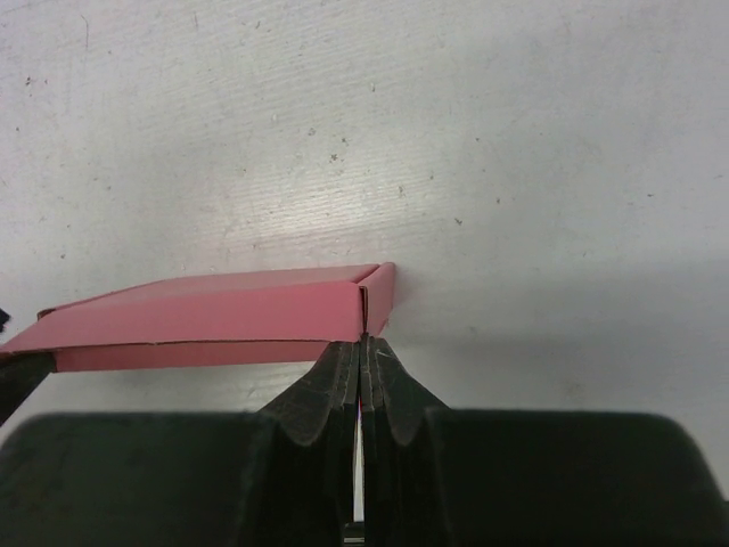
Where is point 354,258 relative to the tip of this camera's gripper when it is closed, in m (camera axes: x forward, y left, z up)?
(0.079, 0.001, 0.026)

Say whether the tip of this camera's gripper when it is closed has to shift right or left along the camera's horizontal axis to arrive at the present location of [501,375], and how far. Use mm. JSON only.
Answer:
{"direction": "right", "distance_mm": 71}

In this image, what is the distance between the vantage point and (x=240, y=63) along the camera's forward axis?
23.6 centimetres

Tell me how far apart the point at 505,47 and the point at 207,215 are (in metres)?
0.173

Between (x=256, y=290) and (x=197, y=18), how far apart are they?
0.169 metres

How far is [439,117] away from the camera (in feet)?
0.717

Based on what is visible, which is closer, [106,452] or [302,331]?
[106,452]

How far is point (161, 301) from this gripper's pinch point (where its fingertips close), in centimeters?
7.6

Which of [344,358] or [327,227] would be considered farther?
[327,227]

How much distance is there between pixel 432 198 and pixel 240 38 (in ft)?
0.436

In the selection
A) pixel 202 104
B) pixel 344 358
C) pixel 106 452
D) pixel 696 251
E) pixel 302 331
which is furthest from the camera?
pixel 202 104

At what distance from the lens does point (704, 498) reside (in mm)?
29

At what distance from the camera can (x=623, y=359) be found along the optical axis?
8.14 inches

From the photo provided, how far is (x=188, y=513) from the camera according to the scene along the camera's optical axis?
2.8 centimetres

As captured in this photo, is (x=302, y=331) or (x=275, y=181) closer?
(x=302, y=331)

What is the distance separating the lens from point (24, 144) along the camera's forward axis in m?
0.262

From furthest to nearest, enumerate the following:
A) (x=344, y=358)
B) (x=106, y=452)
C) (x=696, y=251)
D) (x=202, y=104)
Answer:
(x=202, y=104), (x=696, y=251), (x=344, y=358), (x=106, y=452)

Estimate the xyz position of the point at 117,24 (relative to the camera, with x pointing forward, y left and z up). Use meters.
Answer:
(0.248, 0.137, 0.139)

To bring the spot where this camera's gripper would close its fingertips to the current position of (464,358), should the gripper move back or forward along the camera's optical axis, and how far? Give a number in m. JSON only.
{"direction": "forward", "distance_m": 0.071}

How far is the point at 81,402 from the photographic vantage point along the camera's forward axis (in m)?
0.261

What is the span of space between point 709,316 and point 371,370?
180mm

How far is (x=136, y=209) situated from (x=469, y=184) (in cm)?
18.2

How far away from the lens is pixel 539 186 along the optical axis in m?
0.211

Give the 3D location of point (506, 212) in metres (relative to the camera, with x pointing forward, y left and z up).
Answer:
(0.214, -0.069, 0.028)

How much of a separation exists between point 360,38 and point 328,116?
0.042m

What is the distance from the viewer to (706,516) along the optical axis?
0.028 m

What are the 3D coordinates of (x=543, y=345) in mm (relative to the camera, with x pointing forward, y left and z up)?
(213, -87, -35)
